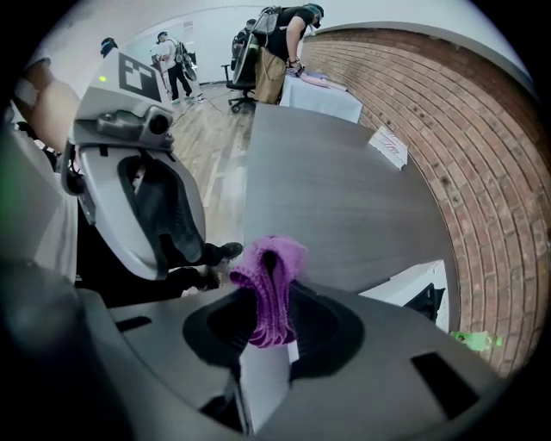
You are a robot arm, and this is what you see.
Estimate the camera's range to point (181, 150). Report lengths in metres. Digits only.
1.300
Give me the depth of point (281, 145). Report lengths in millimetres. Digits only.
313
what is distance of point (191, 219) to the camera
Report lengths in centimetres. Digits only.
9.3
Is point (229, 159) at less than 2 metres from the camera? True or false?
true
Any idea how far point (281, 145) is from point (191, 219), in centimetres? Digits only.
30.5
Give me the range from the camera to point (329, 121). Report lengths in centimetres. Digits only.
42.2
